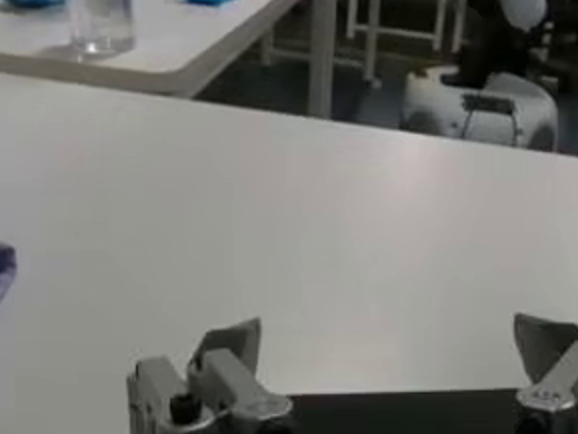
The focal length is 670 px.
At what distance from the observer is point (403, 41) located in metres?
3.719

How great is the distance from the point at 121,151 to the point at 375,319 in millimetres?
282

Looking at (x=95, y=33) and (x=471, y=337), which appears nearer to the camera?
(x=471, y=337)

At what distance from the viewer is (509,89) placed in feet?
7.647

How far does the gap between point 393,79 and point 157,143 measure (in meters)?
2.736

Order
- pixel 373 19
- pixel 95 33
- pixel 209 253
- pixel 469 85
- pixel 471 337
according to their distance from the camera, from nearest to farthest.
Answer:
pixel 471 337 < pixel 209 253 < pixel 95 33 < pixel 469 85 < pixel 373 19

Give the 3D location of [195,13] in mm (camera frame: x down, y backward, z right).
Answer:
(-283, -964, -126)

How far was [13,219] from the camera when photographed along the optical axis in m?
0.473

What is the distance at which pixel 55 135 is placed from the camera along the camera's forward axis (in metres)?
0.589

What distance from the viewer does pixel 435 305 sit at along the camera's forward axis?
1.294 ft

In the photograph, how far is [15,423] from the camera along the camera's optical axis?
0.320 metres

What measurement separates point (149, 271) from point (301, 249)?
96mm

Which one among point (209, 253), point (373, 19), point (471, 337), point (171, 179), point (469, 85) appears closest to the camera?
point (471, 337)

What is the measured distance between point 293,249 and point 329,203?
7.0 cm

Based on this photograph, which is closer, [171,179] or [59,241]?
[59,241]

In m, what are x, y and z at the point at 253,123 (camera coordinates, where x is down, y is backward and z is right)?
(-0.086, -0.626, -0.030)

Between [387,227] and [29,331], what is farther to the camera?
[387,227]

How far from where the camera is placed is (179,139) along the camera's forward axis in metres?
0.589

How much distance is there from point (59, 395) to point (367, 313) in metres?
0.164

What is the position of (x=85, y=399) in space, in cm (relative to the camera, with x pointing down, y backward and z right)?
(8.7, -33.2, -9.5)

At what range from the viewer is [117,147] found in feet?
1.882

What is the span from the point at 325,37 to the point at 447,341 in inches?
63.23

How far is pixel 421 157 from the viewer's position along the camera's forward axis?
0.574 m
